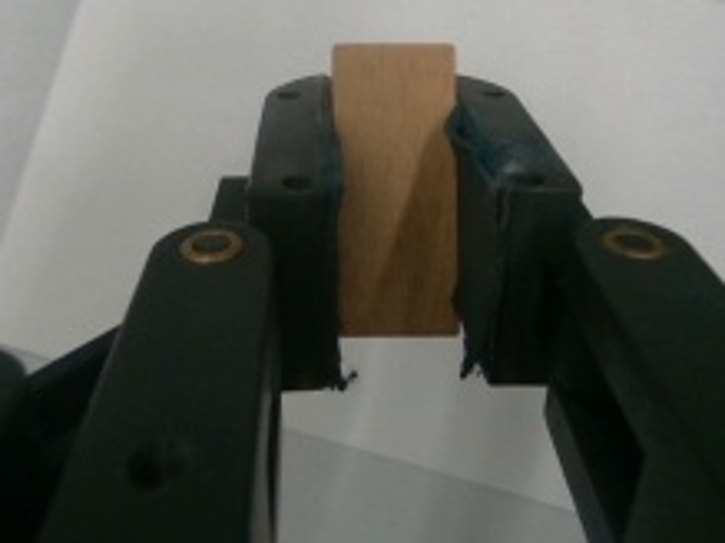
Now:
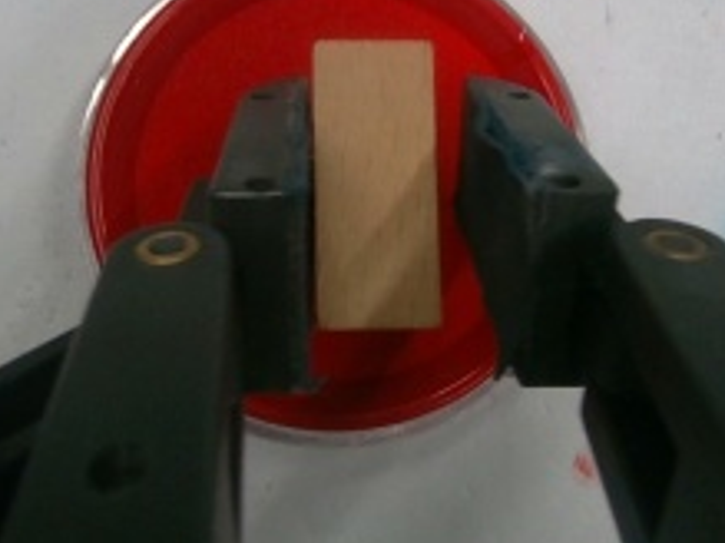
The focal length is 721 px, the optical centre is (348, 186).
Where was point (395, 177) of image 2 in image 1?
moved
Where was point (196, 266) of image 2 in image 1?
on the gripper
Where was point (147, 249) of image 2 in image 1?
on the gripper
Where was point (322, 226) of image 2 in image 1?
moved
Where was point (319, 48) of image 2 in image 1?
moved
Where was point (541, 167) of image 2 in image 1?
on the gripper
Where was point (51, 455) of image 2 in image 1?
on the gripper
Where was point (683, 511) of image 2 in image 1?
on the gripper
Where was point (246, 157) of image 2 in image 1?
on the gripper
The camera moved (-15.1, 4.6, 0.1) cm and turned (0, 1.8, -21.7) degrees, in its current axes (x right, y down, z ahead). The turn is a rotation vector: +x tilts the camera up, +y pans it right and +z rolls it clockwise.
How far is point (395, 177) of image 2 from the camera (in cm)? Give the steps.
In image 1: it moved, so can't triangulate
Depth by eye ≈ 8.3 cm
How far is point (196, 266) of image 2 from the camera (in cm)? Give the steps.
In image 1: it moves with the camera, so can't triangulate
Depth by eye ≈ 6.8 cm
